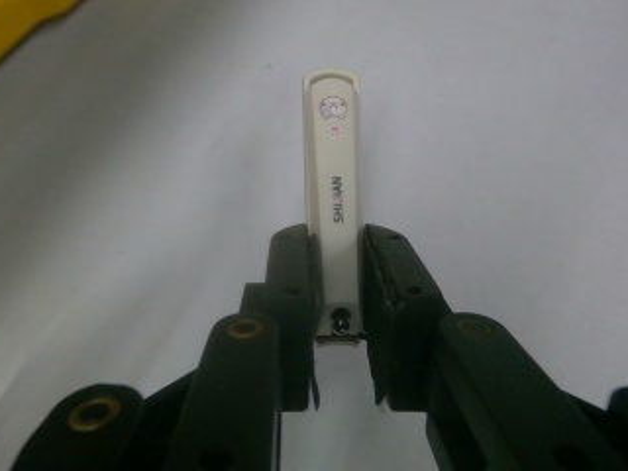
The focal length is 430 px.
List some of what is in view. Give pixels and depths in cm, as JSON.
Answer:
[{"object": "white nail clipper", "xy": [332, 167], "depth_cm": 9.3}]

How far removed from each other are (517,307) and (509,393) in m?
0.103

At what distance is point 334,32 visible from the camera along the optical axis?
0.555ft

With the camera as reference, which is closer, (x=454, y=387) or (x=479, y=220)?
(x=454, y=387)

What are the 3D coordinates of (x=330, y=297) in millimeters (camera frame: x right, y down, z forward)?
(4, 13, 93)

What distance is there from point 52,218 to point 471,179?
14.7 cm

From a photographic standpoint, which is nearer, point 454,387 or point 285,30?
point 454,387

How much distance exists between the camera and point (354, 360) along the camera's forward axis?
0.448 ft

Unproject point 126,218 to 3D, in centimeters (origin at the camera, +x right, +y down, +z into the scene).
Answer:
(-6.3, -0.6, 14.0)

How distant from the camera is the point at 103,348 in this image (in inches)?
5.06

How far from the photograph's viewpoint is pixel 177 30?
0.528ft

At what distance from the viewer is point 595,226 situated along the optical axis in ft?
0.527

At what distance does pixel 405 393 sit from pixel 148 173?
0.111 m

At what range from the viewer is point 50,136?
0.144 m

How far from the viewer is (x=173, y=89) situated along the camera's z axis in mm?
154

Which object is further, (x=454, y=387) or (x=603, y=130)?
(x=603, y=130)

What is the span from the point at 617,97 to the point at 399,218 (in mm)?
109

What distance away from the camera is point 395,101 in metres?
0.164
